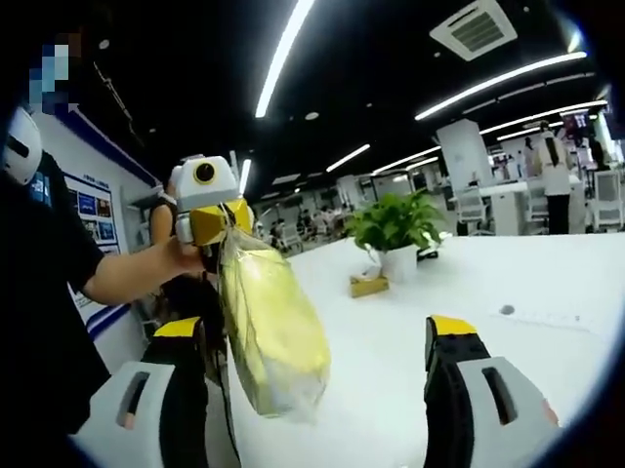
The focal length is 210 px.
the camera and the surface at (423, 175) more than 22 ft apart? Return JSON.
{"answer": false}

From the camera, how far is the surface at (401, 343)? (Unit: feet) Return JSON.
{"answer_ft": 1.2}

Please report the distance between the lens and the surface at (385, 273). (Unit: feet) Return JSON.
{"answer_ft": 2.3}

From the camera's viewpoint, is the surface at (347, 58) closer in than the surface at (434, 253)? Return JSON.
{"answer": false}

If you measured straight from the surface at (346, 189) to the surface at (401, 343) with a ruler, what would you get? (Unit: feet) Return JSON.
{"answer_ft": 17.6}

How far is the surface at (488, 185) from me, looking through this camera? (Unit: feet) Return JSON.
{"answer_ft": 12.0}

Is the surface at (346, 189) more distant from the camera than 30 ft? Return JSON.
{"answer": false}

Please give distance of the surface at (488, 185) from the surface at (385, 273). (Unit: feet) Return JSON.
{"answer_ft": 16.9}

